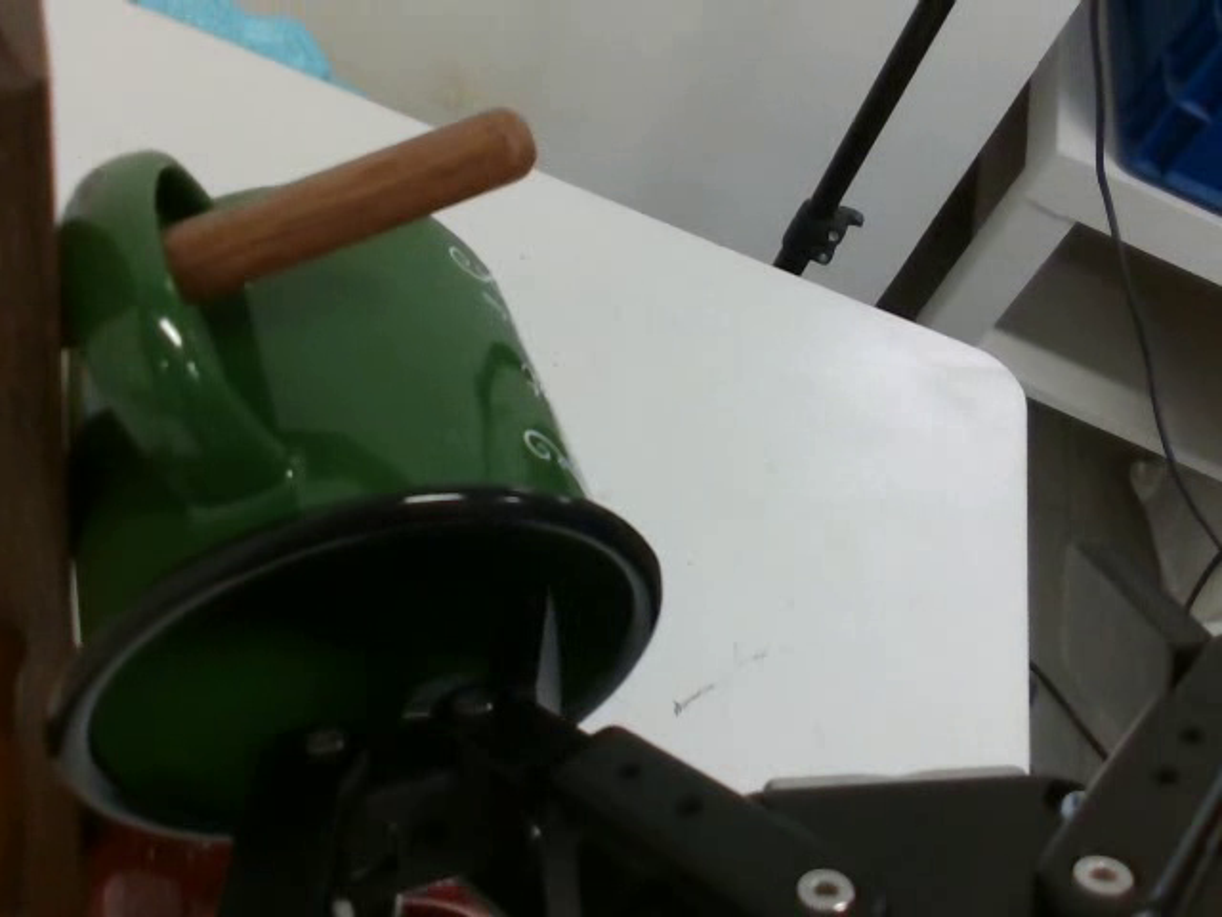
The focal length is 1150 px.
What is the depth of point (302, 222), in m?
0.135
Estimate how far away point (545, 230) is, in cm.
57.8
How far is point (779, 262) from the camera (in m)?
0.801
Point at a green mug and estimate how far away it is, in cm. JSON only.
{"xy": [329, 505], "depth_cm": 13.7}
